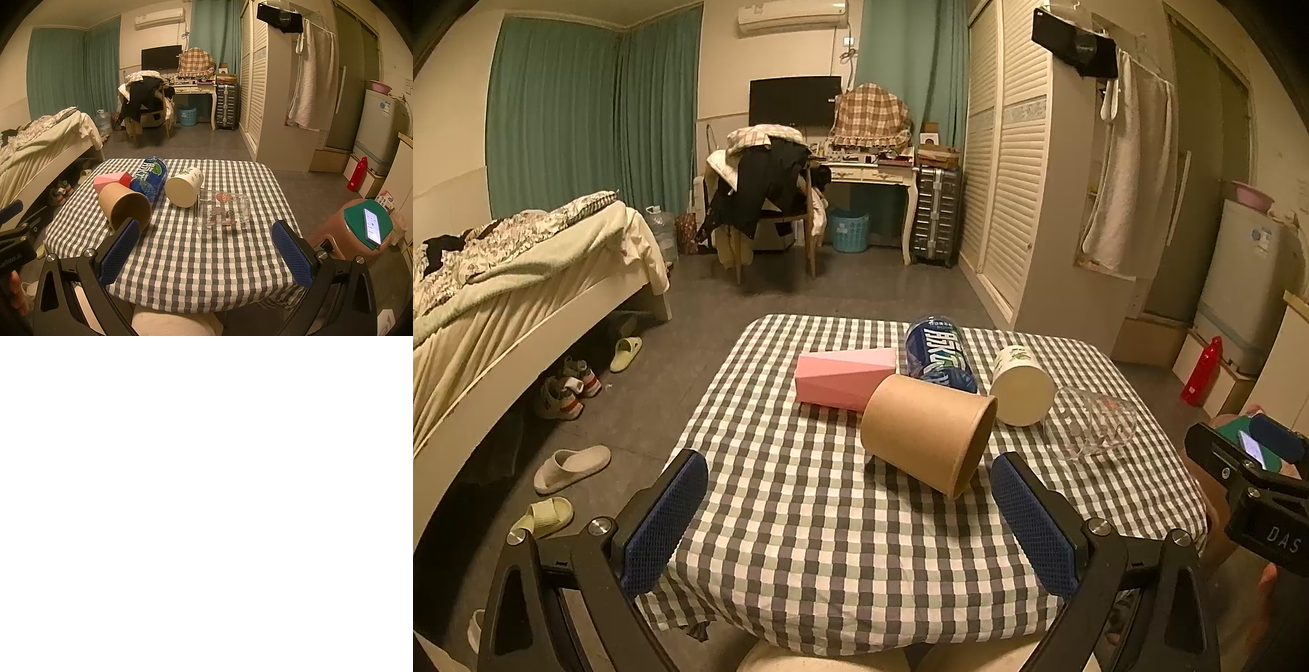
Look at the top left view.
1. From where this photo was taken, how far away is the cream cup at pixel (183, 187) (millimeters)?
313
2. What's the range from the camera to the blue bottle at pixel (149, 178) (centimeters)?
32.3
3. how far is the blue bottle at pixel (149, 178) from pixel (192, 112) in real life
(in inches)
92.7
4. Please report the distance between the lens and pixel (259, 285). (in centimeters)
18.8
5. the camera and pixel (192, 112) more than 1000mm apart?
yes
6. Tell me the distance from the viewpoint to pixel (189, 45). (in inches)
79.6
